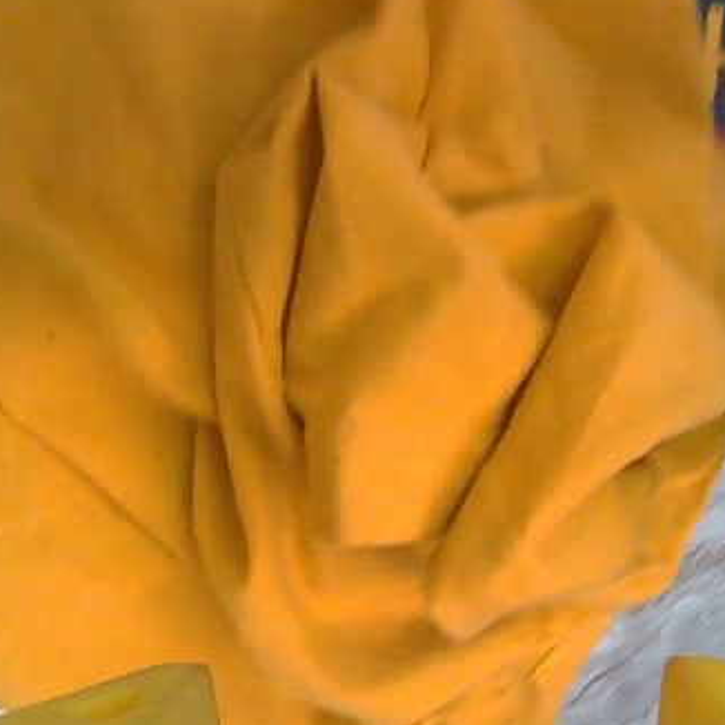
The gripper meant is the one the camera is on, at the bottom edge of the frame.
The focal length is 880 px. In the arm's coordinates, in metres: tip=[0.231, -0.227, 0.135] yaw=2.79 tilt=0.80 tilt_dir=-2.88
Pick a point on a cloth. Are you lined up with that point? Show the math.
Cloth: at (245, 267)
Spot straight below the gripper: (90, 544)
Error right in the picture ≈ 0.020 m
Error up in the picture ≈ 0.055 m
Picture right, in the arm's axes = (cos(yaw), sin(yaw)) = (cos(2.79), sin(2.79)) = (-0.939, 0.344)
Picture up, in the arm's axes = (-sin(yaw), cos(yaw)) = (-0.344, -0.939)
Move = error right * picture right + error up * picture up = 0.020 * (-0.939, 0.344) + 0.055 * (-0.344, -0.939) = (-0.038, -0.045) m
Goal = tip + move = (0.231, -0.227) + (-0.038, -0.045) = (0.193, -0.272) m
Length of the move = sqrt((-0.038)^2 + (-0.045)^2) = 0.059 m
Lined up (within 0.02 m)? 0.059 >= 0.02, so no
